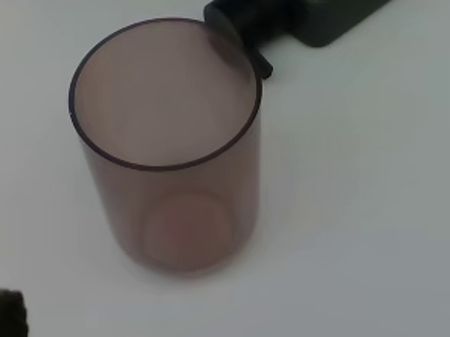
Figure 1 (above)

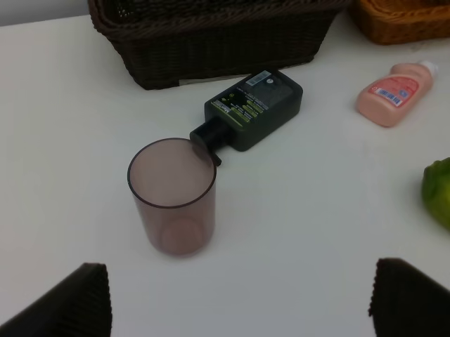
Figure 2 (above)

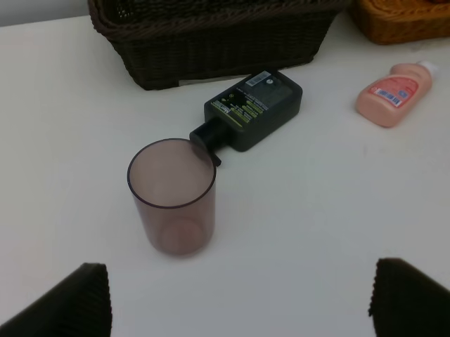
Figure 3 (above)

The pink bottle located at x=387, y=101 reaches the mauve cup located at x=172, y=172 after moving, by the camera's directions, 225 millimeters left, 79 millimeters down and 100 millimeters back.
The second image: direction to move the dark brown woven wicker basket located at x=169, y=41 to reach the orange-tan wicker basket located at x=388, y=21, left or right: right
